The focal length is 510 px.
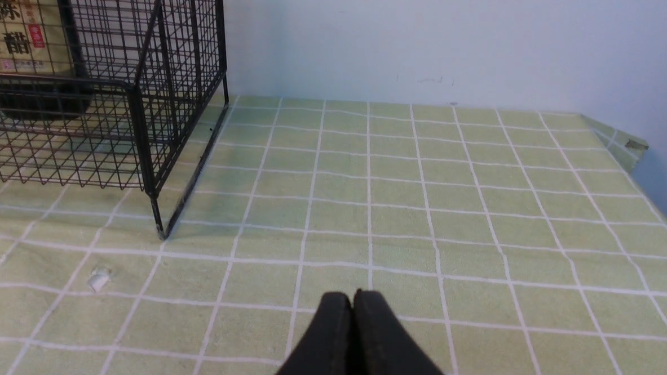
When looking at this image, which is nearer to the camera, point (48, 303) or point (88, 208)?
point (48, 303)

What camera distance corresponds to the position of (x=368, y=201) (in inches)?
17.28

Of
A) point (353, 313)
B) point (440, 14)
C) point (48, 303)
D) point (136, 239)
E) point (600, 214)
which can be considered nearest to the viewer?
point (353, 313)

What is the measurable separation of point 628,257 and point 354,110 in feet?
1.007

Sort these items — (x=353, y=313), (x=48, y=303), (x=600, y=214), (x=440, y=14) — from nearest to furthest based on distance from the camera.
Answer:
(x=353, y=313) → (x=48, y=303) → (x=600, y=214) → (x=440, y=14)

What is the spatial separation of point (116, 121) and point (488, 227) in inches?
13.82

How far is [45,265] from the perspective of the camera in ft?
1.162

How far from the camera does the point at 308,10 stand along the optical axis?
530 millimetres

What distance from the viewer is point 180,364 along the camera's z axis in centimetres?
29.7

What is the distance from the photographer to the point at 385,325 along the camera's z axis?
9.5cm

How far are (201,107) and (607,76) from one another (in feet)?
1.420

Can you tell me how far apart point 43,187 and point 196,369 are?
233 mm

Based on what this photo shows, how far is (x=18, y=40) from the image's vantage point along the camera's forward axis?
42.7 cm

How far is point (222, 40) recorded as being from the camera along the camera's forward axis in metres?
0.517

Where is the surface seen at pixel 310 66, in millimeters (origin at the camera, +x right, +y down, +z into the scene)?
(-25, -134, 568)

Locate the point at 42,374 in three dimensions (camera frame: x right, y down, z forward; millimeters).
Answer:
(-163, 105, 286)

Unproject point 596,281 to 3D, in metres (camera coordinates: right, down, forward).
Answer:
(0.194, 0.069, 0.376)

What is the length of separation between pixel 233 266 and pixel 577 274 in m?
0.254

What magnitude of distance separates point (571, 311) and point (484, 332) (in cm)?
7.0

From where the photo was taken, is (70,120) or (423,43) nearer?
(70,120)

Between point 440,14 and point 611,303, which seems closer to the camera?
point 611,303

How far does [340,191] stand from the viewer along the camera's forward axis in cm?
44.9

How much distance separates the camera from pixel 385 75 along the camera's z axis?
57.3 centimetres
